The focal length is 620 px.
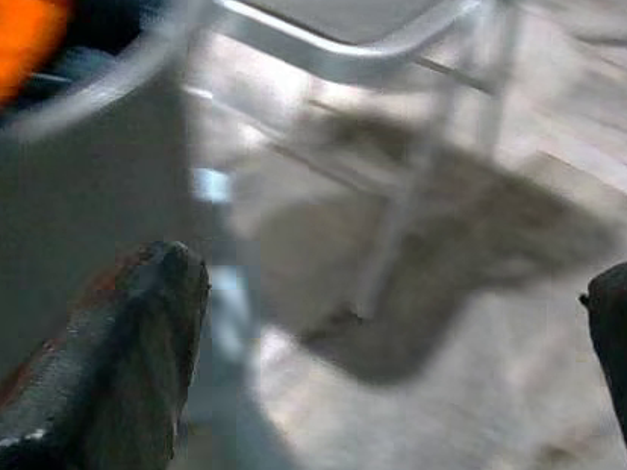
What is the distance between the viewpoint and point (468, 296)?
95.0 centimetres

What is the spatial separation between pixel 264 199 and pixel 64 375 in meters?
1.011

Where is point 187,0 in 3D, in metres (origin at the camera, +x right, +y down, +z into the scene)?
(-0.071, -0.133, 0.363)

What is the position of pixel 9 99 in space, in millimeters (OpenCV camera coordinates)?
(-134, -60, 285)

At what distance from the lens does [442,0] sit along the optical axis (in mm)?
726

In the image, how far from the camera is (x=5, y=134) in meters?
0.275

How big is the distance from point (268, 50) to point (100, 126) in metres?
0.418

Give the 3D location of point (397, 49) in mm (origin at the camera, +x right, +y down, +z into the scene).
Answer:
(90, -196, 657)

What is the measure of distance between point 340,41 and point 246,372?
35.0 centimetres

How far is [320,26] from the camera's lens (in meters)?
0.668

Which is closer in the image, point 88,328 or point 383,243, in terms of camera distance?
point 88,328

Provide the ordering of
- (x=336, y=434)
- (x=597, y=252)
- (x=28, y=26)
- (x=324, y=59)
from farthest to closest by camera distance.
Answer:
(x=597, y=252) > (x=336, y=434) > (x=324, y=59) > (x=28, y=26)

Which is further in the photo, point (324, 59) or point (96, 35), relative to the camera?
point (324, 59)

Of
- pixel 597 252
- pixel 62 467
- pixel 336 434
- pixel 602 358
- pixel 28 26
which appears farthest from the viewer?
pixel 597 252

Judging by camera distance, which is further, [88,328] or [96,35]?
[96,35]

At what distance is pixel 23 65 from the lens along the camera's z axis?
29.0 cm

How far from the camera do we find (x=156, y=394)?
0.081 m

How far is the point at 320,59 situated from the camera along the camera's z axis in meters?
0.659

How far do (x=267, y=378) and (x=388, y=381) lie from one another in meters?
0.171

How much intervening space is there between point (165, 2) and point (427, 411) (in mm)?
643

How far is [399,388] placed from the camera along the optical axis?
85.4cm

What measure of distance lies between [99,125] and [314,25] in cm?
41.2

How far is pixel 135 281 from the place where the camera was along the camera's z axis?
0.083 m
